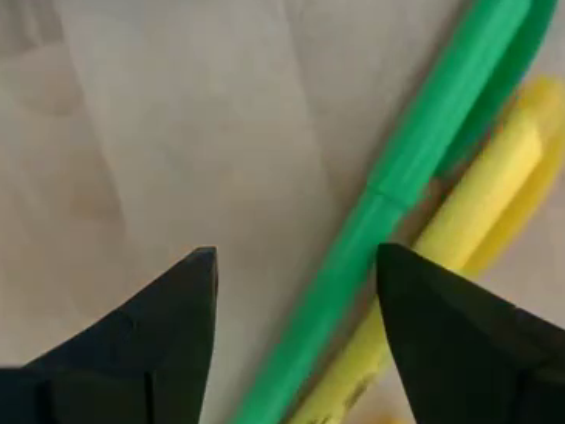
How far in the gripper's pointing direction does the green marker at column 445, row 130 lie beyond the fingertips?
10 mm

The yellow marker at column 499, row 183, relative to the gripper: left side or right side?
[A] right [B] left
A

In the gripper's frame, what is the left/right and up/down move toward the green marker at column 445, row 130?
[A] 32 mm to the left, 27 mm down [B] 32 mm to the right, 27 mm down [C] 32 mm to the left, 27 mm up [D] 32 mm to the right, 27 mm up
D

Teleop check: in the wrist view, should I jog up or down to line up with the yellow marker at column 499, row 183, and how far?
15 mm up

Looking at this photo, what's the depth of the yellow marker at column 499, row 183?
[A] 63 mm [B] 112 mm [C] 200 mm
B

